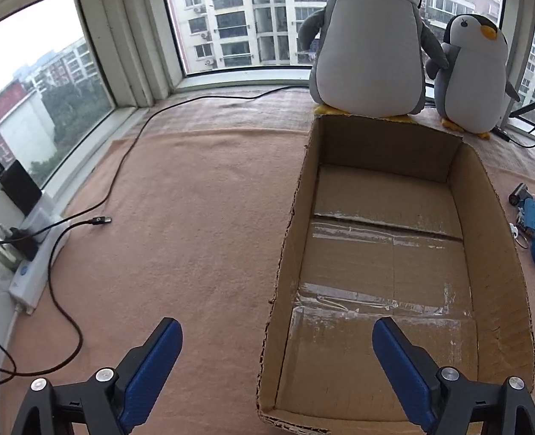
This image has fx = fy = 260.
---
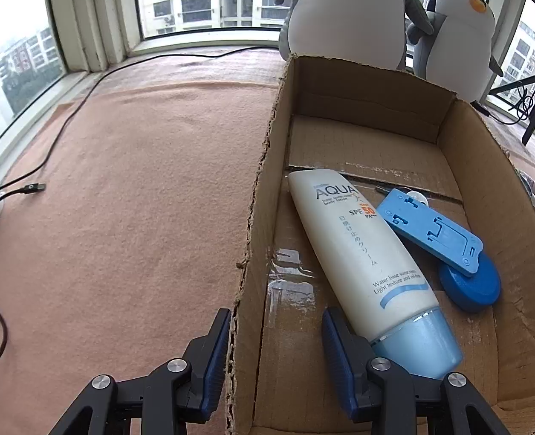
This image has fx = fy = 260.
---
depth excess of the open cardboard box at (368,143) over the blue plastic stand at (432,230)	6.9 centimeters.
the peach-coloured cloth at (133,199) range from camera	17.5 centimeters.
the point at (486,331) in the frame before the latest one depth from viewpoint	13.4 centimeters.
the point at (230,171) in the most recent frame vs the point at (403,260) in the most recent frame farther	The point at (230,171) in the most recent frame.
